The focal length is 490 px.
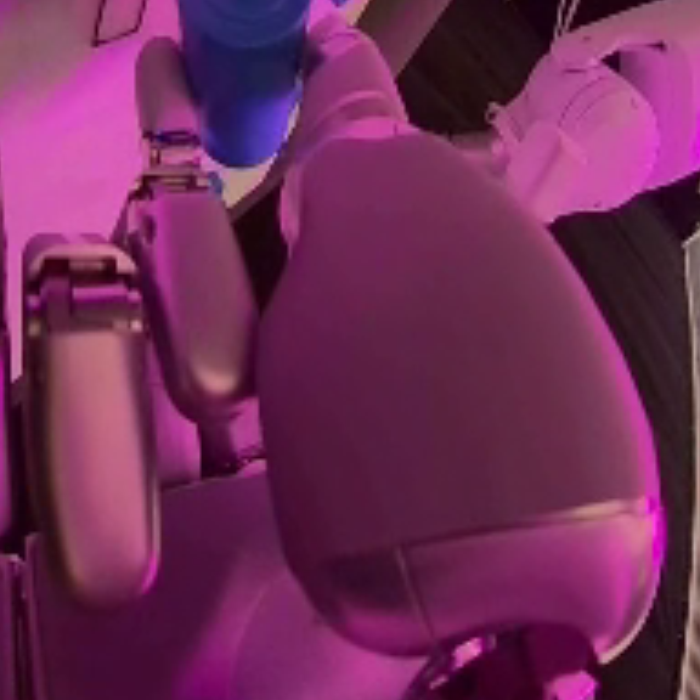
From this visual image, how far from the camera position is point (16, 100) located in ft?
0.396

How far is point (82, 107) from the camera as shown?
0.152 meters

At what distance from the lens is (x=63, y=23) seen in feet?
0.374

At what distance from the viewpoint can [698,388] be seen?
7.378 feet

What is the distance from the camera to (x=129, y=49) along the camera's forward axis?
151 millimetres

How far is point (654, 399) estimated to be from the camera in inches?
74.35

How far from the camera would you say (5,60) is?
105 millimetres

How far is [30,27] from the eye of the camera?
10.5 centimetres
